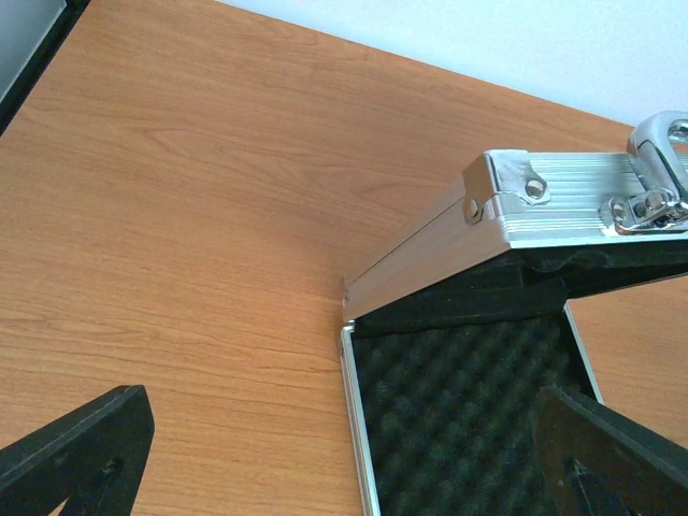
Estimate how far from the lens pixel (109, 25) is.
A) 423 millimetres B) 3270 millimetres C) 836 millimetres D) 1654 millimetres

A

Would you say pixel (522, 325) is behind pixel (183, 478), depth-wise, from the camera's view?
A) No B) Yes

B

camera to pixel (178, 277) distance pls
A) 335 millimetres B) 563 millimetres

A

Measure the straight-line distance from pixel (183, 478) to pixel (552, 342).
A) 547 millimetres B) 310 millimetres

B

